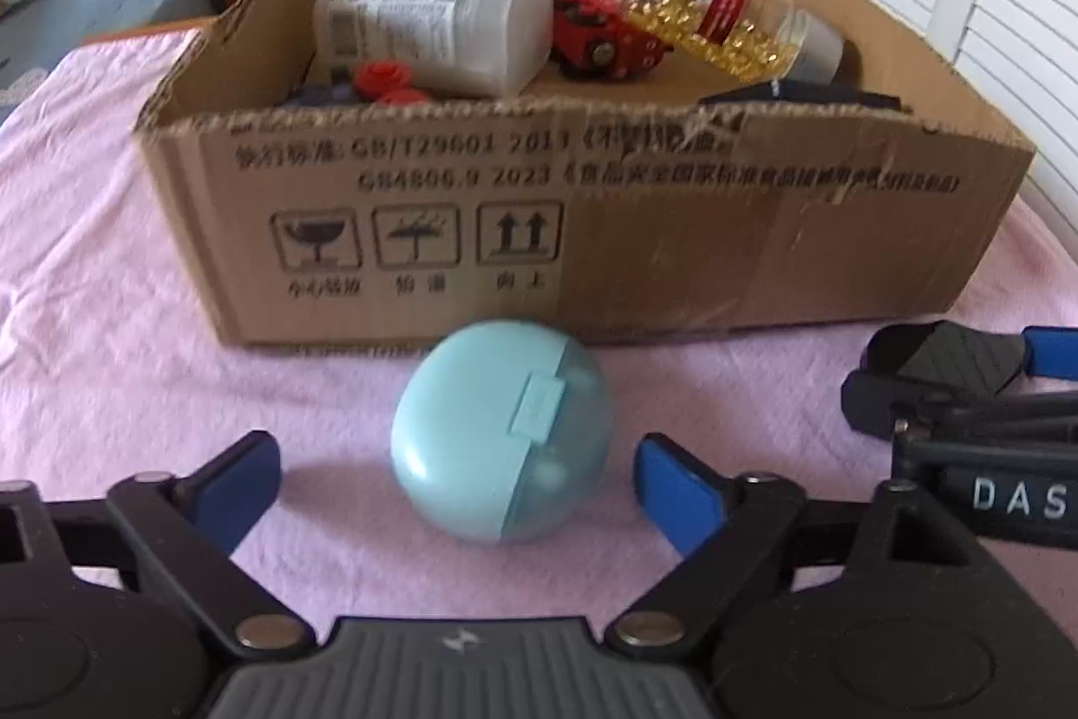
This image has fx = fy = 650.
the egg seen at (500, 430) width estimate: 2 in.
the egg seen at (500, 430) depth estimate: 6 in.
